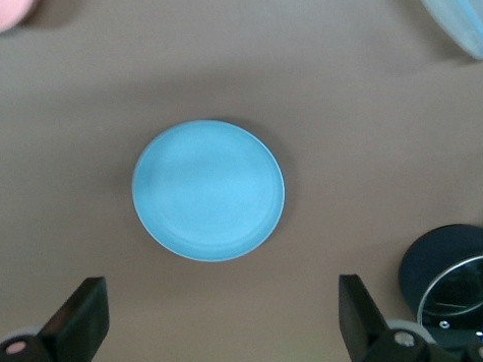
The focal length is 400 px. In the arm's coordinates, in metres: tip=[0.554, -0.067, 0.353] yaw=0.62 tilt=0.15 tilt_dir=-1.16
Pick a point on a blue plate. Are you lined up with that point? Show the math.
Blue plate: at (208, 182)
Going straight down, the gripper lands at: (247, 112)
Gap right in the picture: about -0.054 m
Gap up in the picture: about -0.096 m
Picture right, in the arm's axes = (cos(yaw), sin(yaw)) = (cos(0.62), sin(0.62)) = (0.814, 0.581)
Picture up, in the arm's axes = (-sin(yaw), cos(yaw)) = (-0.581, 0.814)
Move = gap right * picture right + gap up * picture up = -0.054 * (0.814, 0.581) + (-0.096) * (-0.581, 0.814) = (0.012, -0.110) m
Goal = tip + move = (0.554, -0.067) + (0.012, -0.110) = (0.566, -0.177) m
Distance to move = sqrt(0.012^2 + (-0.110)^2) = 0.111 m
Lined up (within 0.02 m)? 0.111 >= 0.02, so no
